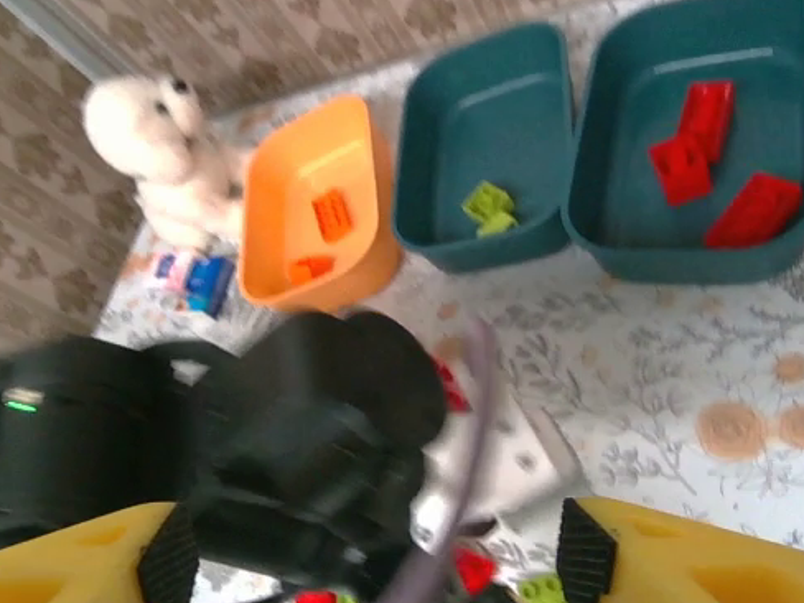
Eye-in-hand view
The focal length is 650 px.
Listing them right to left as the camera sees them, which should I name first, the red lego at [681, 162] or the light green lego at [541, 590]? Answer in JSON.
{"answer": "the red lego"}
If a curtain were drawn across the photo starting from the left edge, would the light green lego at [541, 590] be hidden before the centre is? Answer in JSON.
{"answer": "no"}
